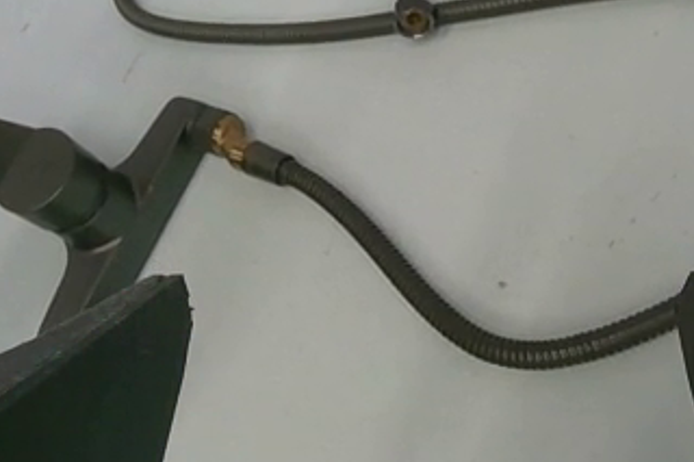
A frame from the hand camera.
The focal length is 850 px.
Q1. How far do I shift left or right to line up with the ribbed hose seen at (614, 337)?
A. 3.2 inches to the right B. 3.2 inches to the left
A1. A

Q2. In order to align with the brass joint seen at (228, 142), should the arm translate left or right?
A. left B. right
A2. A

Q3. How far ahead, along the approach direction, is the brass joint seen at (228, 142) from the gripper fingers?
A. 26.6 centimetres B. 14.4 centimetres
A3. A

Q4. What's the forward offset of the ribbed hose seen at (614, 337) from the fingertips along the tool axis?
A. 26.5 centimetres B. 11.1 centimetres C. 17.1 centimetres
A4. B

